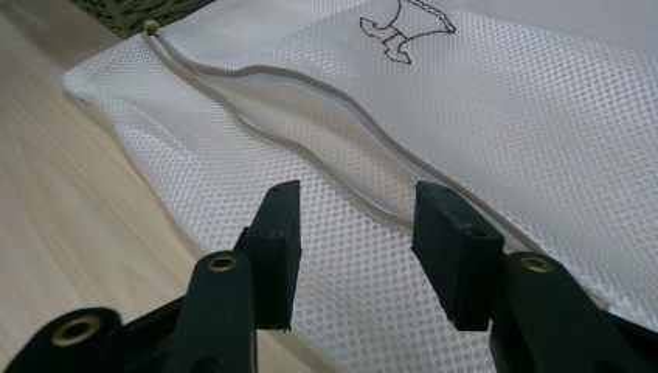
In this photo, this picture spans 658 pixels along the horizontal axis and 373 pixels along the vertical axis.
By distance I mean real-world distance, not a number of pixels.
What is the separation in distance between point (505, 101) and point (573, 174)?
0.061 m

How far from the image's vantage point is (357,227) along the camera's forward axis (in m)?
0.167

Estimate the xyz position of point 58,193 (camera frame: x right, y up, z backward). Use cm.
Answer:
(-16.2, -0.4, -20.1)

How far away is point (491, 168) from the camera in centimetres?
18.3

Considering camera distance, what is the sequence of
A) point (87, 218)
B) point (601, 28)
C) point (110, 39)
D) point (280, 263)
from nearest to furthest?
point (280, 263) → point (87, 218) → point (601, 28) → point (110, 39)

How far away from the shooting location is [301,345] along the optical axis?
14.4 cm

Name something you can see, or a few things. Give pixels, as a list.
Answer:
- white mesh bag [542,140]

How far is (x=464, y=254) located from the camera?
0.235 feet

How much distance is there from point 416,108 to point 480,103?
41 mm

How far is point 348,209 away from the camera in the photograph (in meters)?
0.173

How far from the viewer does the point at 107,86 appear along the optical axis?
25.0 centimetres

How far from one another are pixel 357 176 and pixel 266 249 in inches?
4.56

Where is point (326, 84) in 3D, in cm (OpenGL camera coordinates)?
(0.0, 5.3, -17.3)

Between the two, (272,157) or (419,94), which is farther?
(419,94)

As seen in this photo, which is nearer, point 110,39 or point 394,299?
point 394,299

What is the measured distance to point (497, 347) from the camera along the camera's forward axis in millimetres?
71

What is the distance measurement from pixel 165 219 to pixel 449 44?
0.222 m

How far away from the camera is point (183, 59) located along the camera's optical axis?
0.830 feet
